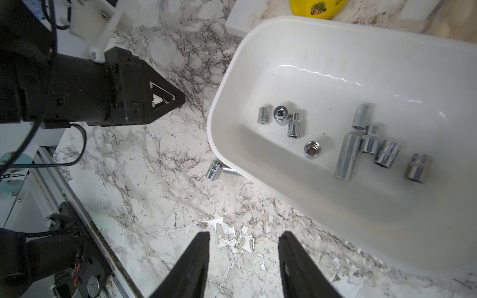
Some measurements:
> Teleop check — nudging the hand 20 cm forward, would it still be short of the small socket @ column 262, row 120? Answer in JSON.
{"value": false}
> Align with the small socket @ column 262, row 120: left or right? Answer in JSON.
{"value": "right"}
